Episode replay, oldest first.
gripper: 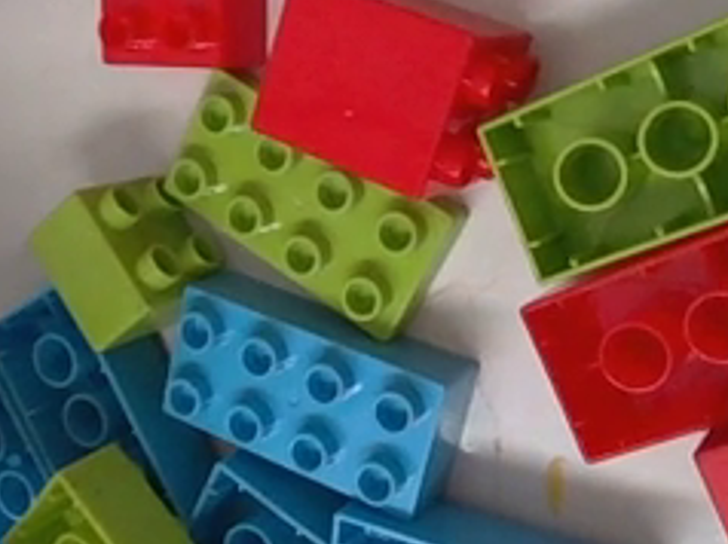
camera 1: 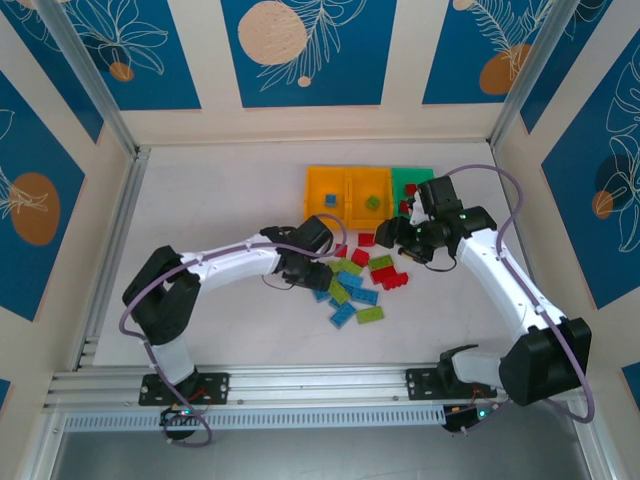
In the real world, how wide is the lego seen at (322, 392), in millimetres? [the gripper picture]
33 millimeters

